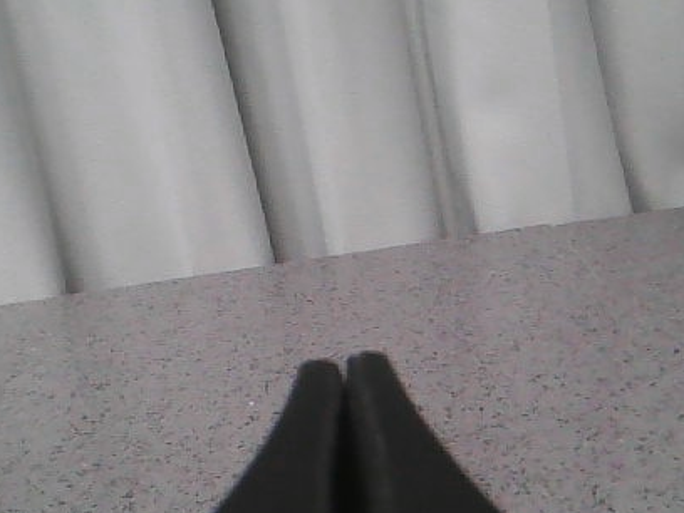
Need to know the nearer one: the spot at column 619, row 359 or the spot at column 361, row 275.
The spot at column 619, row 359.
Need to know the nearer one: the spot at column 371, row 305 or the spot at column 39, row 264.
The spot at column 371, row 305.
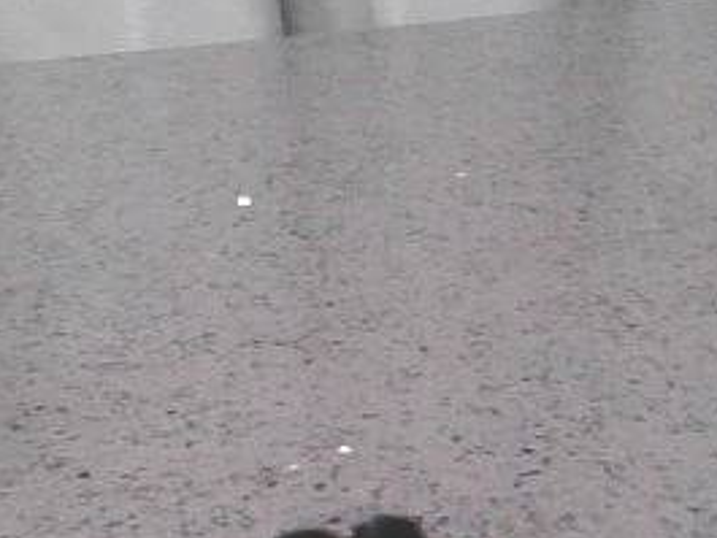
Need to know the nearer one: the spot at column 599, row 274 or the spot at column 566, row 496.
The spot at column 566, row 496.
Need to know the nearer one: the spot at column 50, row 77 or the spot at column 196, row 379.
The spot at column 196, row 379.
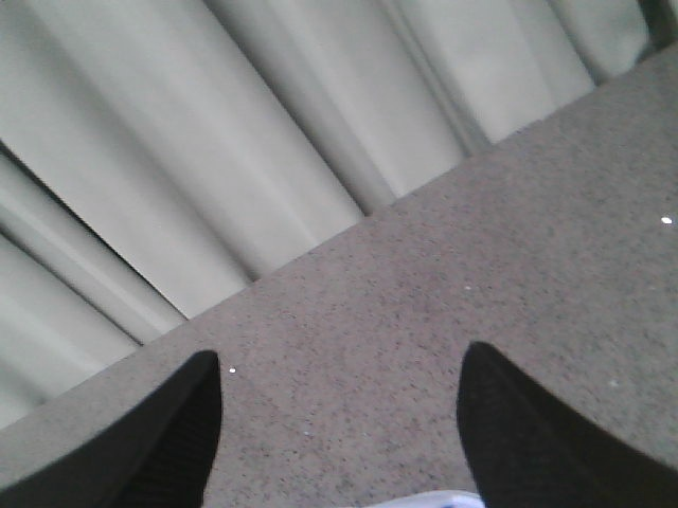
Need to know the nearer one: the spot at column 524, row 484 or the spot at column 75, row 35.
The spot at column 524, row 484.
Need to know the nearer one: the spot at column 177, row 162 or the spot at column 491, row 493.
The spot at column 491, row 493.
